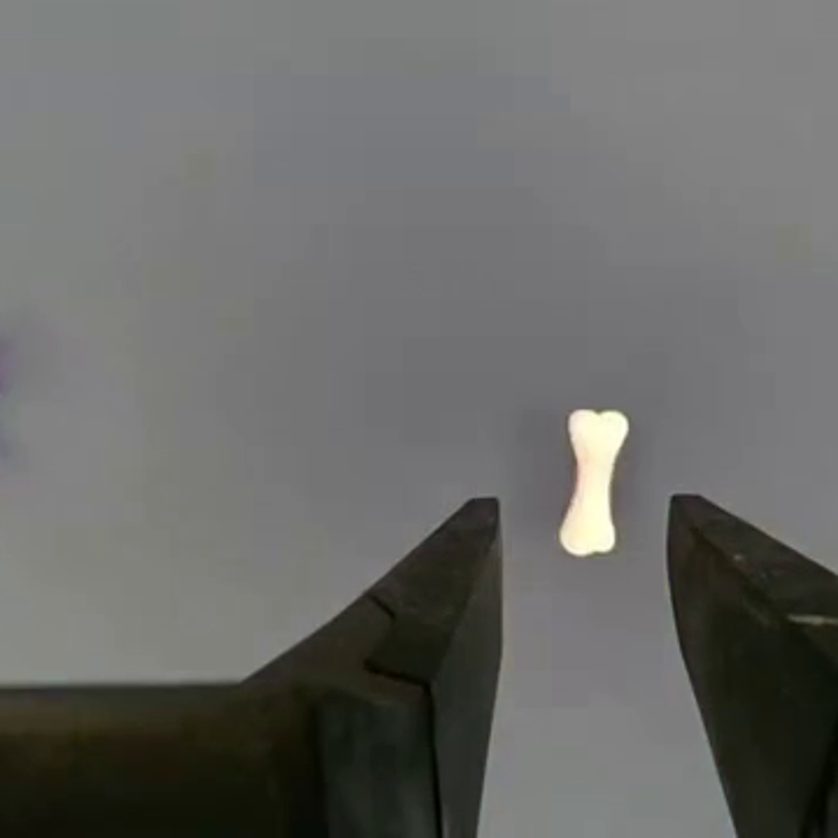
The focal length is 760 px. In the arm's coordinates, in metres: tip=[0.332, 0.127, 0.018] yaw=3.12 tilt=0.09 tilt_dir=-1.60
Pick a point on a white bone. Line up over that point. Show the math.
White bone: pixel (599, 429)
Spot straight below the gripper: (575, 504)
Gap right in the image ≈ 0.004 m
Gap up in the image ≈ 0.012 m
Image right, in the arm's axes = (cos(yaw), sin(yaw)) = (cos(3.12), sin(3.12)) = (-1.000, 0.022)
Image up, in the arm's axes = (-sin(yaw), cos(yaw)) = (-0.022, -1.000)
Move = gap right × image right + gap up × image up = 0.004 × (-1.000, 0.022) + 0.012 × (-0.022, -1.000) = (-0.004, -0.012) m
Target = tip + move = (0.332, 0.127) + (-0.004, -0.012) = (0.328, 0.115) m
Length of the move = √((-0.004)² + (-0.012)²) = 0.013 m
Lined up to begin with (within 0.02 m)? 0.013 < 0.02, so yes
